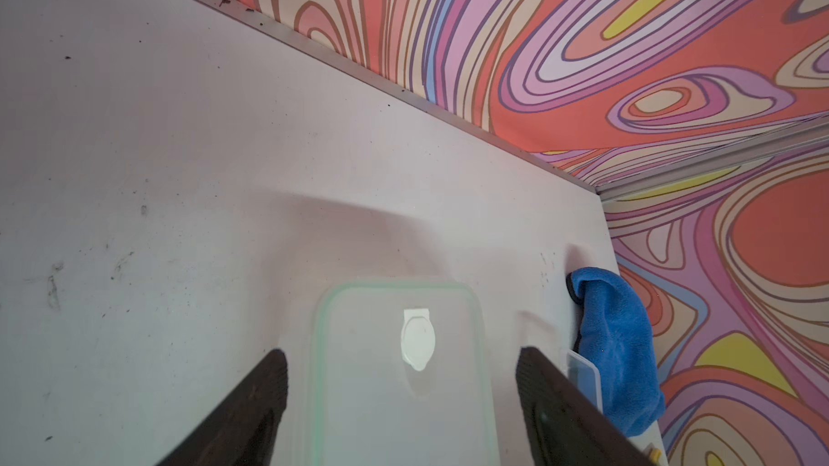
Where's the lid at x=402, y=412 relative to you, gripper frame, all three ways?
a. left: 0 centimeters, up: 17 centimeters, forward: 9 centimeters b. left: 0 centimeters, down: 17 centimeters, forward: 9 centimeters
Answer:
b.
